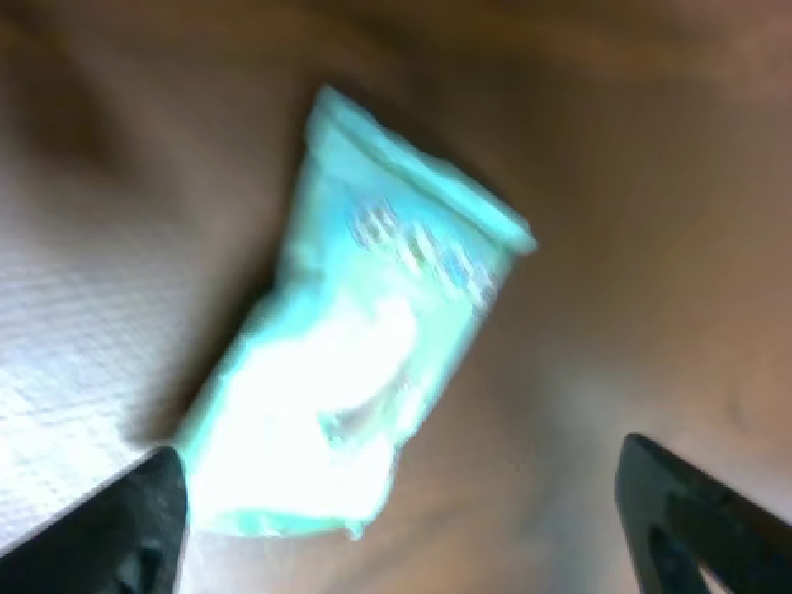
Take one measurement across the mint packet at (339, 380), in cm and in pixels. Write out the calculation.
Actual size ≈ 14.0 cm
Endpoints: (275, 535), (432, 157)
Size in the image = √((432 − 275)² + (535 − 157)²) = 409 px
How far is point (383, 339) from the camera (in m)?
0.171
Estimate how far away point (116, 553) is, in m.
0.077
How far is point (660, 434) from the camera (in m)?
0.310
